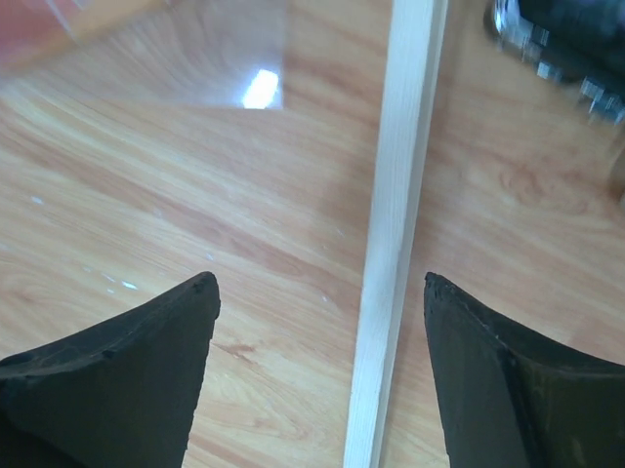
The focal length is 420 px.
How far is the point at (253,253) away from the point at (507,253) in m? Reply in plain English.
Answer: In the real scene, the point at (253,253) and the point at (507,253) are separated by 0.136 meters, point to point.
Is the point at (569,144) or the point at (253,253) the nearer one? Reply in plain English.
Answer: Of the point at (569,144) and the point at (253,253), nearest the camera position is the point at (569,144).
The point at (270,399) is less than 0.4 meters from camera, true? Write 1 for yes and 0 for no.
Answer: 1
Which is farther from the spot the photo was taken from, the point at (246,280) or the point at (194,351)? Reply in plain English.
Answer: Of the point at (246,280) and the point at (194,351), the one with the larger depth is the point at (246,280).
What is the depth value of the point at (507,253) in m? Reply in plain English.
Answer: From the viewpoint of this photo, the point at (507,253) is 0.213 meters away.
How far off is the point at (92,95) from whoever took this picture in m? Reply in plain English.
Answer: Judging by eye, the point at (92,95) is 0.221 meters from the camera.
